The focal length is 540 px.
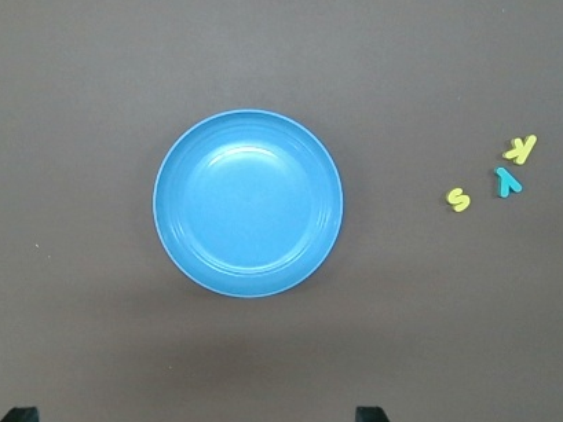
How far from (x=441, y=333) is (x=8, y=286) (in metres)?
0.48

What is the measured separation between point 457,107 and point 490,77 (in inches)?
1.80

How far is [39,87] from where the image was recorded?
1.797 feet

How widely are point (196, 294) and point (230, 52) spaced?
26.3 cm

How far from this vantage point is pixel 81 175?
56.0 cm

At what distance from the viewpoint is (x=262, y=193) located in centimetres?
56.7

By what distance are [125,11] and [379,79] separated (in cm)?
27.5

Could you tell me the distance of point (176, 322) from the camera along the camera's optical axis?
58.4cm

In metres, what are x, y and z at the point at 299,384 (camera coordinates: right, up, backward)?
(0.019, -0.195, -0.600)

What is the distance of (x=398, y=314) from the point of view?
1.966 feet

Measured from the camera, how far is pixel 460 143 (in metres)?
0.59

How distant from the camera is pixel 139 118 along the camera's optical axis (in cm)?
55.9

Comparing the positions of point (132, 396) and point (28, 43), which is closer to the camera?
point (28, 43)

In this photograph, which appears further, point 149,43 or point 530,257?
point 530,257

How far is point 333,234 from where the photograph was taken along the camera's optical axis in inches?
22.02

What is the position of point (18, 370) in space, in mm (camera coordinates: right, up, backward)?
(-299, -182, -577)
